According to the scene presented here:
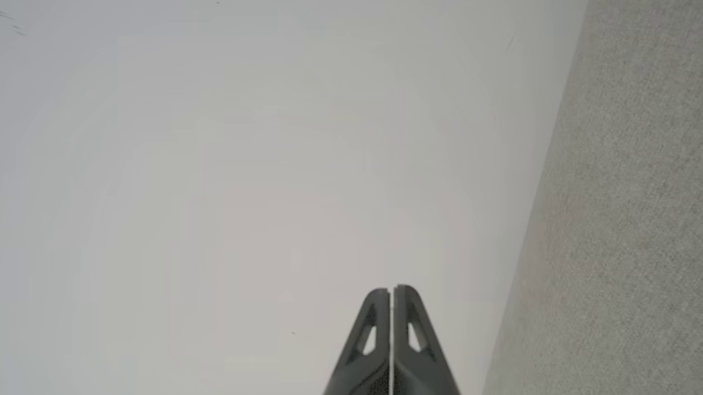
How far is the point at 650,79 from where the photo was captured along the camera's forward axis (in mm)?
213

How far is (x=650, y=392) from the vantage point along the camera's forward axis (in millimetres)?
185

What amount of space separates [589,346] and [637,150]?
0.411 feet

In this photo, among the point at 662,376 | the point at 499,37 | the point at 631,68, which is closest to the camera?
the point at 662,376

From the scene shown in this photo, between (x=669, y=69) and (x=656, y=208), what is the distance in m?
0.071

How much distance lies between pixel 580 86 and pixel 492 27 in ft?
0.690

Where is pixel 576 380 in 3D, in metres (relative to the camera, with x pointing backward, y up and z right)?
(-0.257, -0.124, 0.152)

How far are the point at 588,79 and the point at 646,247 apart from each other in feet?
0.478

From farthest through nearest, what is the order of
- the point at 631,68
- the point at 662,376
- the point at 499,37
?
1. the point at 499,37
2. the point at 631,68
3. the point at 662,376

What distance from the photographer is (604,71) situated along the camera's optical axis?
26.7 cm

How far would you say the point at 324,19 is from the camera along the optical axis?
0.488 meters

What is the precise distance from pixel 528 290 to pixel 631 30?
23.0cm

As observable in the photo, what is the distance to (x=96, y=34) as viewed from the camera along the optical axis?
498 mm

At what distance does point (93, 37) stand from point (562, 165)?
522 mm

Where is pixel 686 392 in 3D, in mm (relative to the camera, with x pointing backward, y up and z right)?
(-162, -87, 150)

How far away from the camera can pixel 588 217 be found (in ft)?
0.862

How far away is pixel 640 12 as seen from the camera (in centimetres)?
23.1

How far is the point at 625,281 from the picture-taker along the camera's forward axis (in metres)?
0.214

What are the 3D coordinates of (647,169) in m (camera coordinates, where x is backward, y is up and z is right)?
(-0.206, 0.015, 0.157)

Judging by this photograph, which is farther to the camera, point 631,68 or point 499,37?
point 499,37

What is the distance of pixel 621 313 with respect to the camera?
214mm

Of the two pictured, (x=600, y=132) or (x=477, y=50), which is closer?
(x=600, y=132)

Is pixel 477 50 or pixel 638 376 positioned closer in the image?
pixel 638 376
